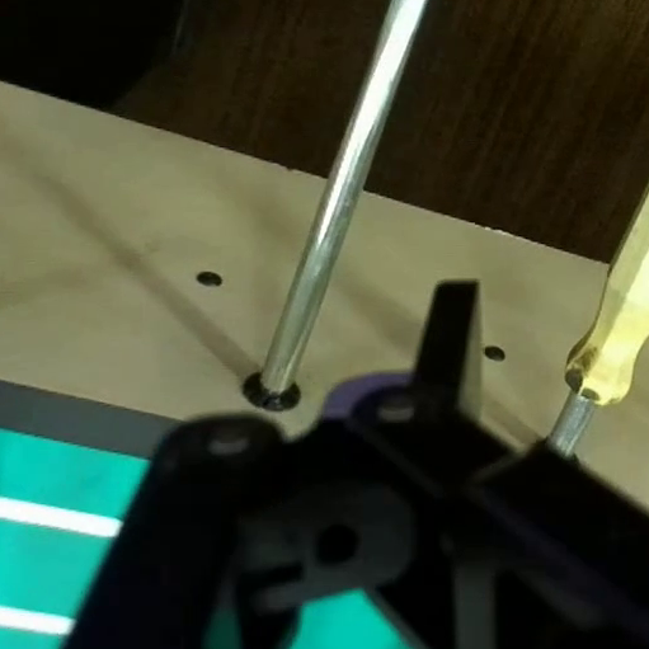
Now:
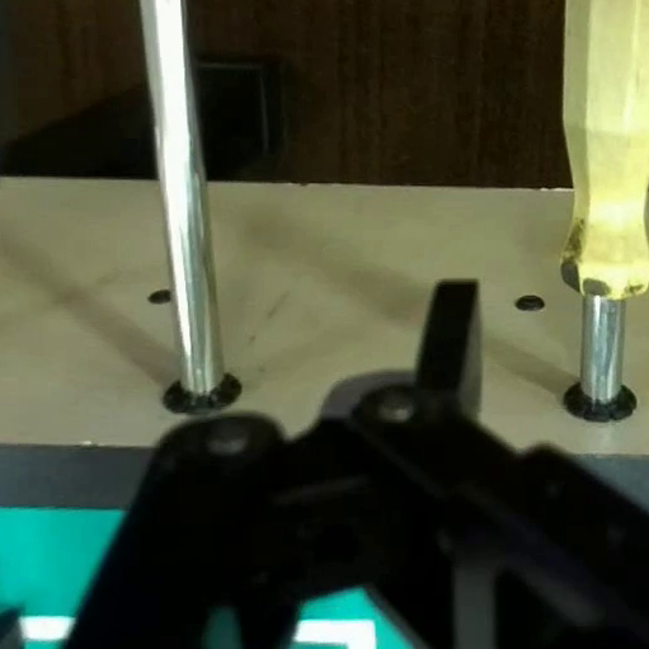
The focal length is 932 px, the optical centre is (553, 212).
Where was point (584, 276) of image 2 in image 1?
[586, 385]
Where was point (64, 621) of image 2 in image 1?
[23, 508]
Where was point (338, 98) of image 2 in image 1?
[254, 19]
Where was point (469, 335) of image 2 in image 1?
on the gripper
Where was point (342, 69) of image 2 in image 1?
out of view
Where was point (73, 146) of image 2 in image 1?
[28, 31]
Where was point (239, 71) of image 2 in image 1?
out of view
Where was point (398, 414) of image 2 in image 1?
on the gripper
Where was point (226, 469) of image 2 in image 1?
on the gripper
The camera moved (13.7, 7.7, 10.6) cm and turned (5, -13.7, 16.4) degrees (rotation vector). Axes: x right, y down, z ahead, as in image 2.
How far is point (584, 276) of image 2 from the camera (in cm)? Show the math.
Match in image 1: (586, 385)
Lens distortion: small
With the camera's turn undone = (586, 385) rotated by (-5, 13.7, -16.4) degrees = (879, 429)
Parallax in x = 879 - 584 = 295 px
Pixels from centre = 879 - 553 = 326 px
Depth = (focal length · move right - pixels from centre · move ahead) / parallax = (932 · 13.7 - 326 · 10.6) / 295 = (12768.4 - 3455.6) / 295 = 9312.8 / 295 = 31.6 cm
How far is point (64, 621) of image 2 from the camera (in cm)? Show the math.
Match in image 1: (23, 508)
Lens distortion: small
With the camera's turn undone = (23, 508) rotated by (-5, 13.7, -16.4) degrees = (378, 671)
Parallax in x = 378 - 64 = 314 px
Pixels from centre = 378 - 553 = -175 px
Depth = (focal length · move right - pixels from centre · move ahead) / parallax = (932 · 13.7 - (-175) · 10.6) / 314 = (12768.4 - (-1855)) / 314 = 14623.4 / 314 = 46.6 cm
